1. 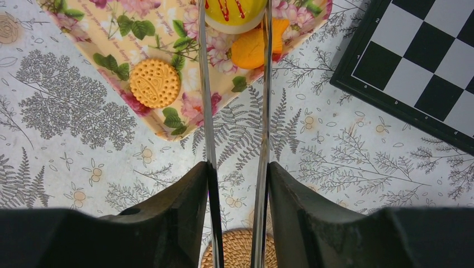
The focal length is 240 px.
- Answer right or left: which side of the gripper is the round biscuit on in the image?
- Left
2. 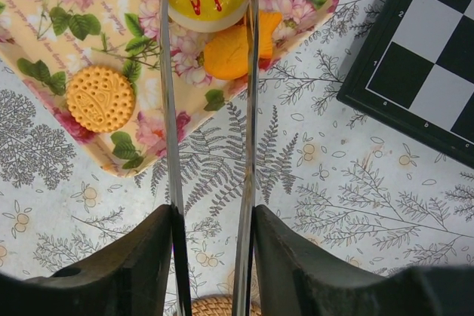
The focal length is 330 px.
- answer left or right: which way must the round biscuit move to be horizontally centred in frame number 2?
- Right
